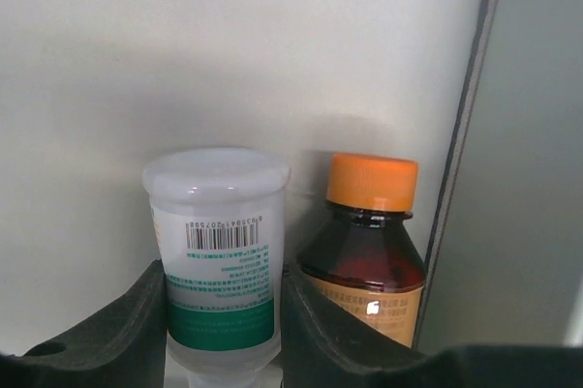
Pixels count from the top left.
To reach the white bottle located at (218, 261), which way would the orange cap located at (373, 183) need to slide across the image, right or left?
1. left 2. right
1
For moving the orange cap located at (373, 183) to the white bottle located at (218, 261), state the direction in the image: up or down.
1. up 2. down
2
